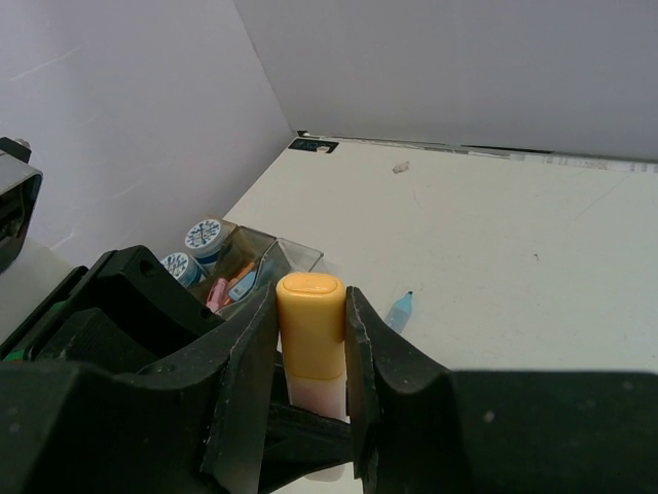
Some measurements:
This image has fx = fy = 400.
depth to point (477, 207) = 555 millimeters
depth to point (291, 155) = 787 millimeters
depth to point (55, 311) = 141 millimeters
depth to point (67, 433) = 32 millimeters
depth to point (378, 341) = 94 millimeters
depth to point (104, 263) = 158 millimeters
